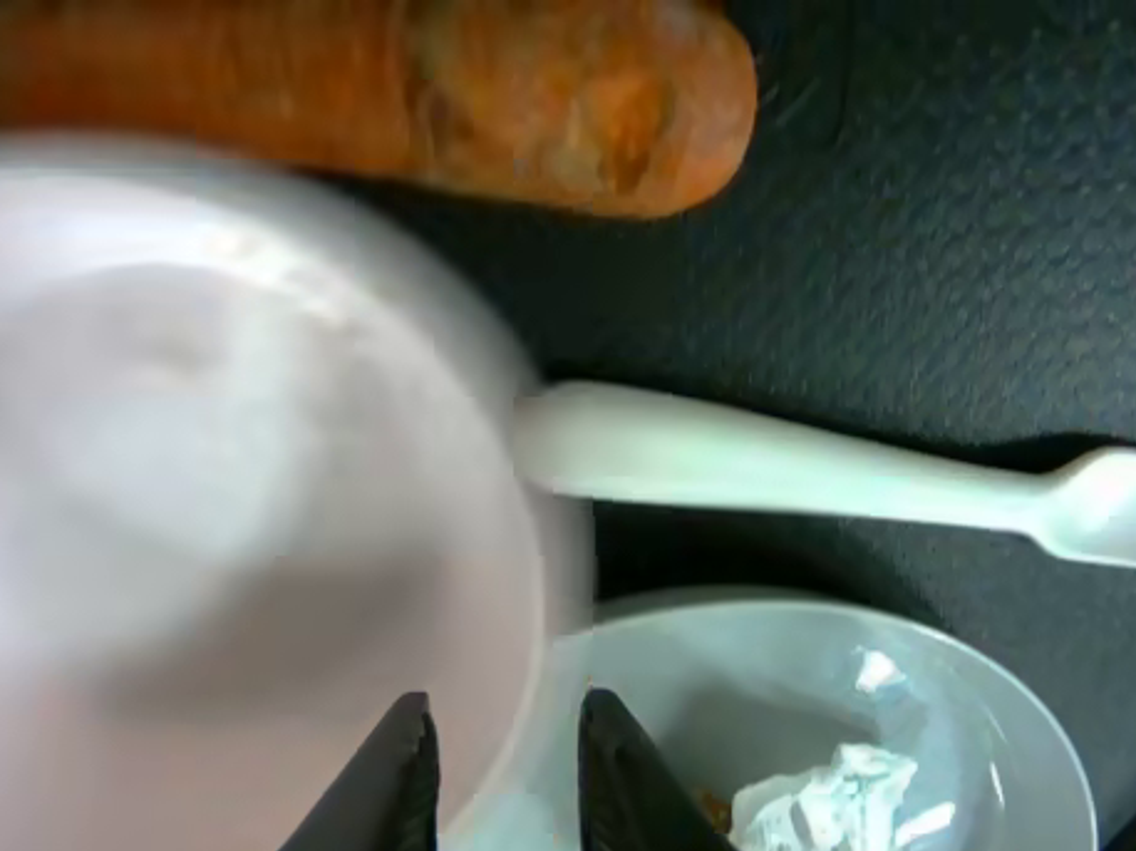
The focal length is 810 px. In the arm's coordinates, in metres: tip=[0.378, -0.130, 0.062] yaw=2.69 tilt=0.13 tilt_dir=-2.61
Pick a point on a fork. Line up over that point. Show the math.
Fork: pixel (616, 445)
Going straight down, the gripper lands at: (489, 520)
Offset right in the image ≈ 0.025 m
Offset up in the image ≈ 0.012 m
Image right, in the arm's axes = (cos(yaw), sin(yaw)) = (cos(2.69), sin(2.69)) = (-0.900, 0.436)
Image up, in the arm's axes = (-sin(yaw), cos(yaw)) = (-0.436, -0.900)
Move = offset right * image right + offset up * image up = 0.025 * (-0.900, 0.436) + 0.012 * (-0.436, -0.900) = (-0.028, 0.000) m
Goal = tip + move = (0.378, -0.130) + (-0.028, 0.000) = (0.350, -0.130) m
Length of the move = sqrt((-0.028)^2 + 0.000^2) = 0.028 m
Lined up before moving (within 0.02 m)? 0.028 >= 0.02, so no
